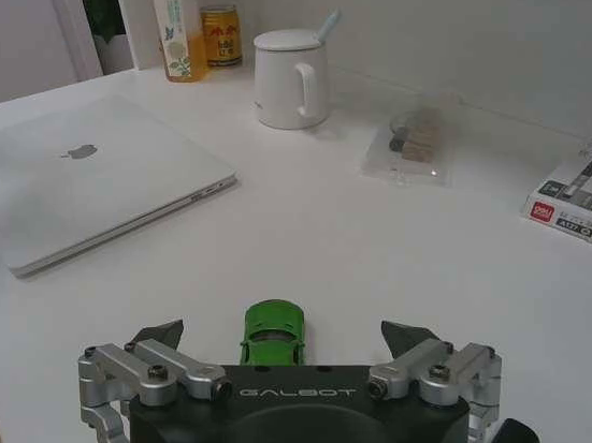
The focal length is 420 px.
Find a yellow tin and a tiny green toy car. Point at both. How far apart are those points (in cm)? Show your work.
Yellow tin: pixel (219, 35), depth ≈ 63.3 cm
Tiny green toy car: pixel (274, 331), depth ≈ 23.3 cm
Difference across the image ≈ 36.2 cm
Depth difference = 63.3 − 23.3 = 40.0 cm
Distance = √(difference across the image² + depth difference²) = √(36.2² + 40.0²) = 53.9 cm
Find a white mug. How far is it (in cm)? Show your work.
Pixel: (287, 76)
Edges: (290, 30), (292, 128)
Span in pixels = √((292 − 290)² + (128 − 30)²) = 98 px
Actual span ≈ 10.2 cm
Depth = focal length × actual span ÷ span in pixels = 420 × 10.2 ÷ 98 = 43.7 cm
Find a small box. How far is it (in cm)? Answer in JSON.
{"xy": [571, 195], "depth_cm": 31.0}
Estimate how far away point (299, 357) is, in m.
0.221
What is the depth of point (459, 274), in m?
0.284
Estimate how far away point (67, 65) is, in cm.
204.6
